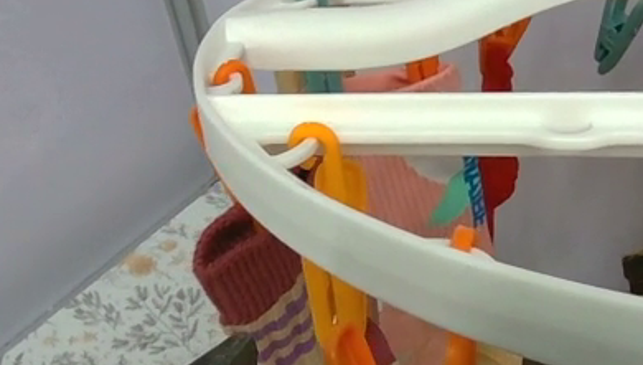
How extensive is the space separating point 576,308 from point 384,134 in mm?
77

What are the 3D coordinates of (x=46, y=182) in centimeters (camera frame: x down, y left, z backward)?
(0.2, 28.3, -77.7)

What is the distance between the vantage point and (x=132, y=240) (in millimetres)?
853

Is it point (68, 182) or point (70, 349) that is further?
point (68, 182)

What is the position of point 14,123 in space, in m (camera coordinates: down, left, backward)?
(-0.055, 0.294, -0.728)

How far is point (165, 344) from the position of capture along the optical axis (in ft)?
2.37

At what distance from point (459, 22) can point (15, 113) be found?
0.60 m

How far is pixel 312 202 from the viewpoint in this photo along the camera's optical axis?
0.480 ft

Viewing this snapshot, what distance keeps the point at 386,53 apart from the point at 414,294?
0.12 metres

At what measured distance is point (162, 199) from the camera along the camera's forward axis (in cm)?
89.6

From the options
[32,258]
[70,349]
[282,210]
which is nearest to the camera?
[282,210]

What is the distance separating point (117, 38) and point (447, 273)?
2.348ft

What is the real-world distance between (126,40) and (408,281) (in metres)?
0.71

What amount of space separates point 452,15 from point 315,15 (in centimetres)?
4.4

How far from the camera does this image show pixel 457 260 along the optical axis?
0.12m

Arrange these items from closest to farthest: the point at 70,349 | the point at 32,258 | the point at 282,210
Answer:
the point at 282,210, the point at 70,349, the point at 32,258

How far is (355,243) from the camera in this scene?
13.8 cm

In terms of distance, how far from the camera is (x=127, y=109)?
2.703 feet

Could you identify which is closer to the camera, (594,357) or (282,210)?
(594,357)

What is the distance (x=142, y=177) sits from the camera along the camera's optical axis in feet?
2.87

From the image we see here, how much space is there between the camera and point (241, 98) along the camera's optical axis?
19.0 cm

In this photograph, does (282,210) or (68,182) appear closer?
(282,210)

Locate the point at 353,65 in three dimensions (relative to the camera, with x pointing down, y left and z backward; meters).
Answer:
(-0.037, -0.011, -0.233)
